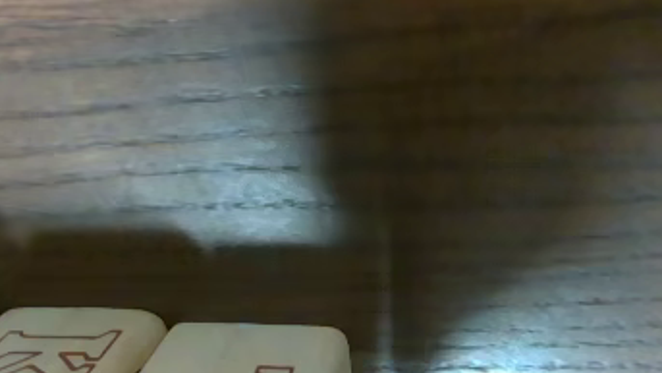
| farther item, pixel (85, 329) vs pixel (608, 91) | Pixel (85, 329) |
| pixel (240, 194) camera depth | 9.3 centimeters |
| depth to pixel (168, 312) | 10.3 centimeters |
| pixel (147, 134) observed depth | 9.3 centimeters |
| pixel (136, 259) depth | 10.1 centimeters |
